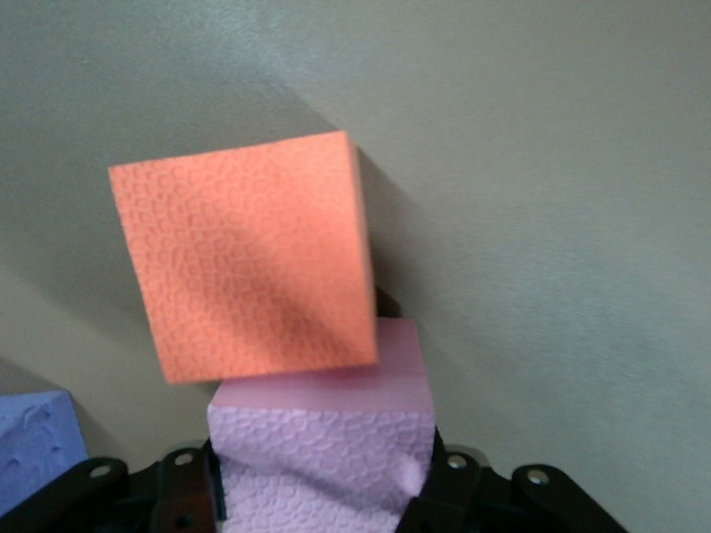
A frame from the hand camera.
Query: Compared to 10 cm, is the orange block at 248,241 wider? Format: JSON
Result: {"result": false}
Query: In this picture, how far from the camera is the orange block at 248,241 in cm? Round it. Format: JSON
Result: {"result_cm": 11}
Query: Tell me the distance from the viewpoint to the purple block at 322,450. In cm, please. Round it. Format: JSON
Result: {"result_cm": 12}
